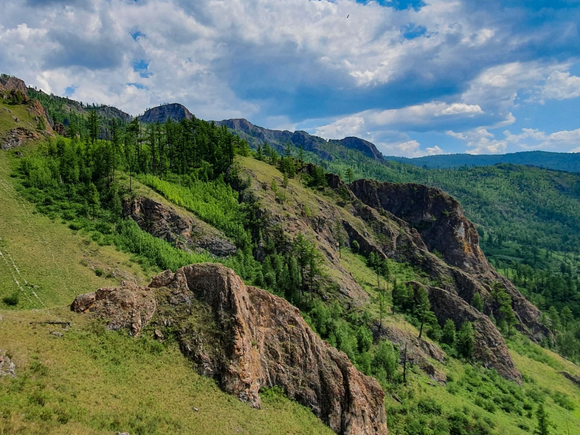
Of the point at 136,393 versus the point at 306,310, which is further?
the point at 306,310

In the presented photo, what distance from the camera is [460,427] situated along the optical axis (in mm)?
54014

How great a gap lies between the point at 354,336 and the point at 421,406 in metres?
11.3

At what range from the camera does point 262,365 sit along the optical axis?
32937mm

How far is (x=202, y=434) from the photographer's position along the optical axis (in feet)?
71.9

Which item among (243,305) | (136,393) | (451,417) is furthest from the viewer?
(451,417)

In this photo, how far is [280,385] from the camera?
33.6m

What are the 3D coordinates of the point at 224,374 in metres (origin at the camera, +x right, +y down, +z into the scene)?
(-5.36, 11.48, 28.54)

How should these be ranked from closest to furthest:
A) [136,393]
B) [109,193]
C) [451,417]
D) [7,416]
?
[7,416] → [136,393] → [451,417] → [109,193]

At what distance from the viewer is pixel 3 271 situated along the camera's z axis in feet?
126

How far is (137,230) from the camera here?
62509mm

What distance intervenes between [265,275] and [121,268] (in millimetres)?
25431

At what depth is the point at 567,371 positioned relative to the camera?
93073 millimetres

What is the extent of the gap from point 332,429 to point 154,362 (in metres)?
15.8

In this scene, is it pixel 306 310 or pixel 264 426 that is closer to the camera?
pixel 264 426

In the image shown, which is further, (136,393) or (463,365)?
(463,365)

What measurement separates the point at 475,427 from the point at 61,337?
50.6 m

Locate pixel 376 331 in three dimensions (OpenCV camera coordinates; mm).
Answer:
(11896, 17667, 66551)

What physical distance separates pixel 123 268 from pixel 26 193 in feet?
82.0

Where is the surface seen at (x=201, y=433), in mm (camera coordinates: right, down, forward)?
(-5437, 12224, 22051)

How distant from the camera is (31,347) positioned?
21.1 m

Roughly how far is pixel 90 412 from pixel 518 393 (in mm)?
72786

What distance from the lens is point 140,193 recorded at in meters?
70.2
